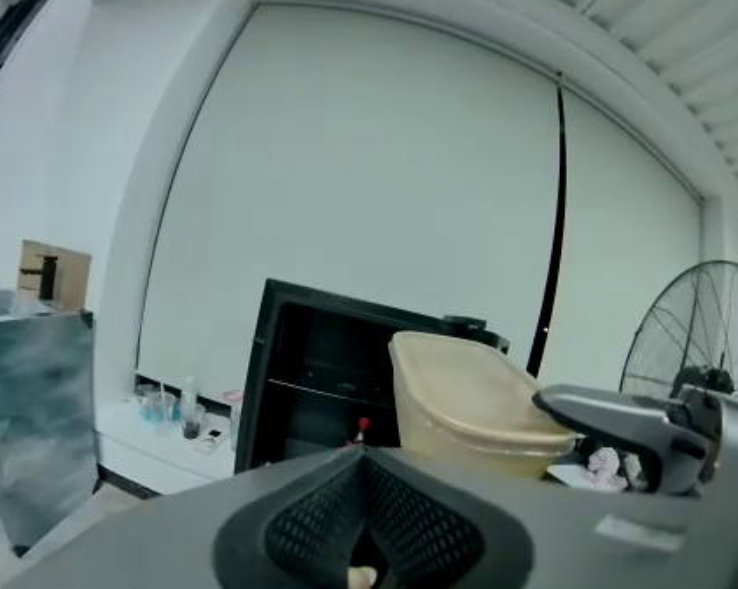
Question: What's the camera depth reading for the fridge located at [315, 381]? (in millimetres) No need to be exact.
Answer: 500 mm.

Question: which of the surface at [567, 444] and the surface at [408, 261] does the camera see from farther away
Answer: The surface at [408, 261].

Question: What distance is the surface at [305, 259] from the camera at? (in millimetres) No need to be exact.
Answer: 993 mm.

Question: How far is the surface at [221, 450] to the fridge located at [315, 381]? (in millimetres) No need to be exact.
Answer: 695 mm.

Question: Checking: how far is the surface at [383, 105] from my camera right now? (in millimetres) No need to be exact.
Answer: 1051 mm.

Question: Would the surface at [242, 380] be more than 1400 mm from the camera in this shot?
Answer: No.

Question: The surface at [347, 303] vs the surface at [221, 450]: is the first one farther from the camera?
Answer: No.

